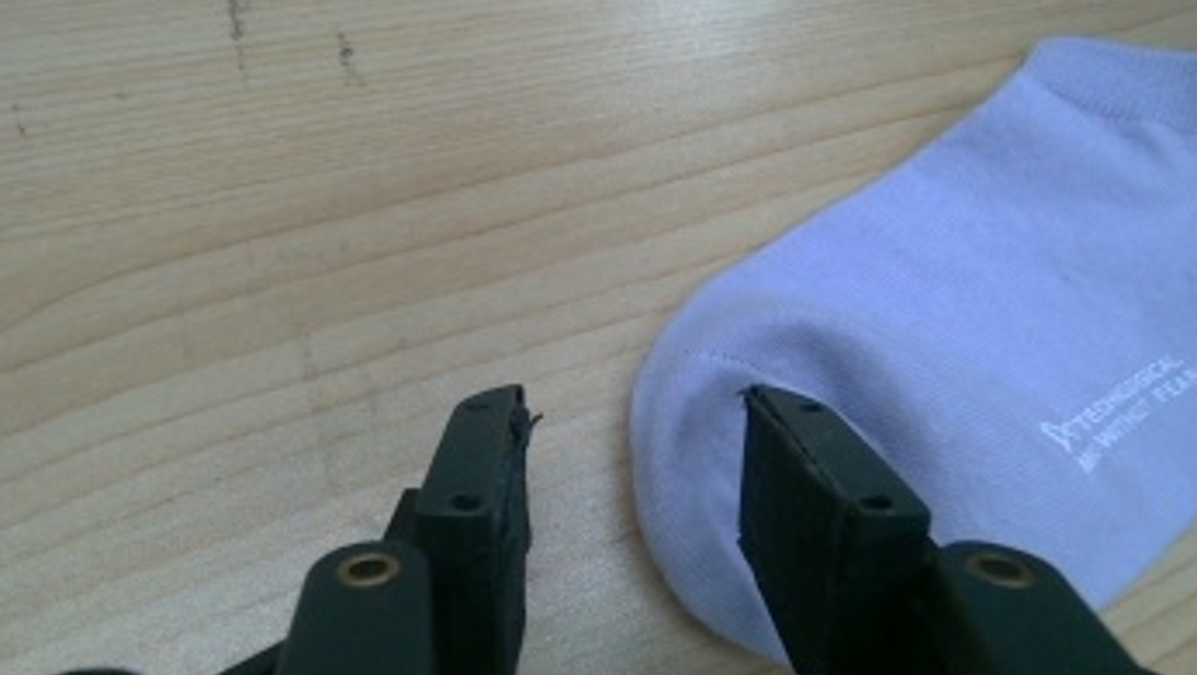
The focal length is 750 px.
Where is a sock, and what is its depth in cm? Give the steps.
Pixel: (1022, 309)
Edge pixels: (879, 181), (1151, 561)
Size in the image = sqrt((1151 - 879)^2 + (561 - 181)^2) = 467 px
Actual size ≈ 8.4 cm
Depth = focal length * actual size / size in the image = 750 * 8.4 / 467 = 13.5 cm
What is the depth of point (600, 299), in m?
0.14
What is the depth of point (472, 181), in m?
0.15
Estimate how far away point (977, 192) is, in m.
0.15
